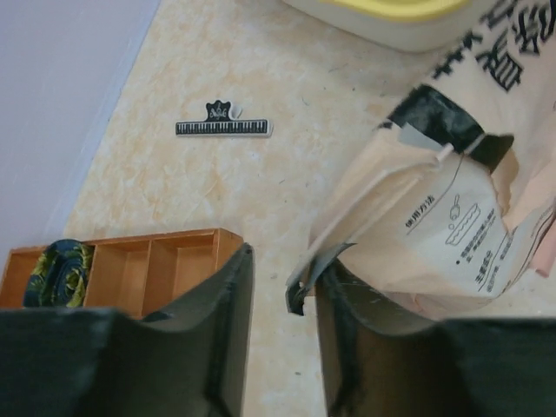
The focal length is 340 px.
Q: Which object, the clip at pixel <224, 126> or the brown wooden tray at pixel <148, 261>, has more distance to the camera? Use a full sentence.
A: Between the clip at pixel <224, 126> and the brown wooden tray at pixel <148, 261>, the object deeper in the scene is the clip.
Q: Which one is closer up, the surface at <69, 36> or the surface at <440, 122>? Use a full sentence.
A: Of the two, the surface at <69, 36> and the surface at <440, 122>, the one nearest the camera is the surface at <440, 122>.
Q: Along the viewing direction, how far away is the surface at <383, 220>? No need to be exact. Use a full sentence.
A: The surface at <383, 220> sits 143 mm from the camera.
Q: What distance separates the brown wooden tray at pixel <148, 261> from the clip at pixel <224, 126>? No need to be exact. Use a full sentence.
A: distance from the brown wooden tray at pixel <148, 261> to the clip at pixel <224, 126> is roughly 187 mm
